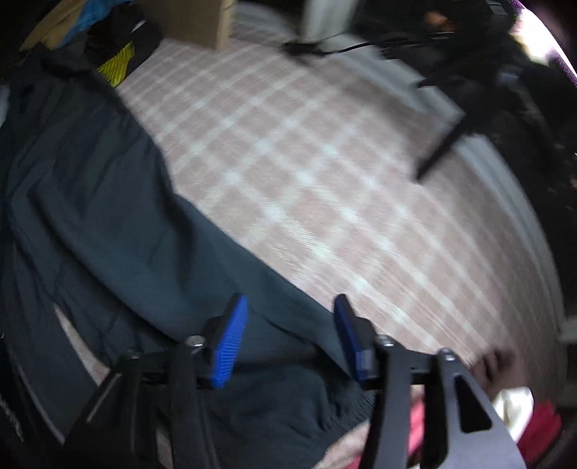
1. Compute the depth of the surface at (252, 79) in camera coordinates. Use cm.
19.8 cm
2. Compute the depth of the pink checked carpet @ (343, 180) in camera coordinates. Use cm.
18.0 cm
3. Compute the depth of the dark chair leg @ (444, 144) in camera coordinates. Use cm.
17.6 cm
4. Compute the depth of the surface at (468, 297) in camera coordinates. Use cm.
17.3 cm
